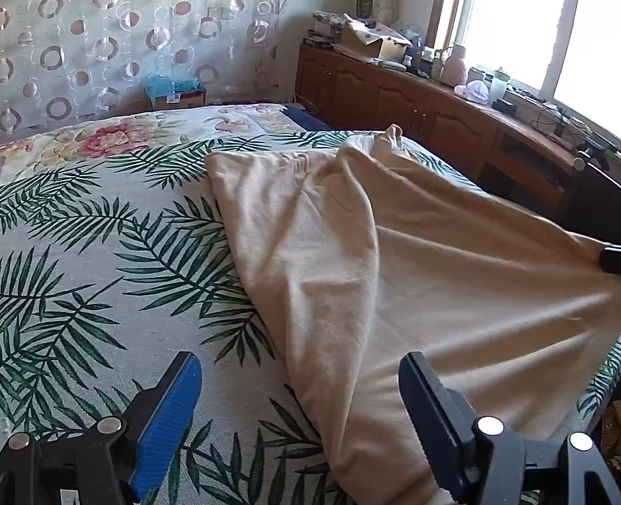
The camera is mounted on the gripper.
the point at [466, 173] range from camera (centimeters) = 132.8
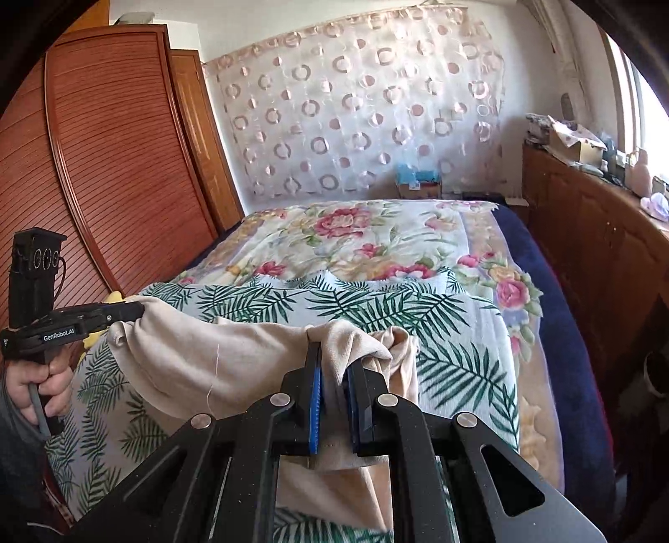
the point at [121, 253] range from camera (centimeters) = 76.3
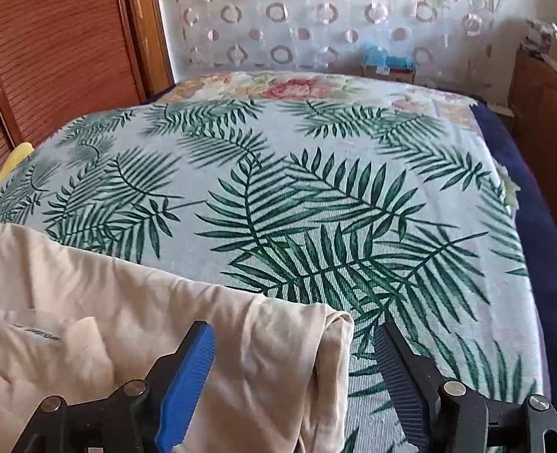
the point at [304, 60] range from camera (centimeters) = 180.7
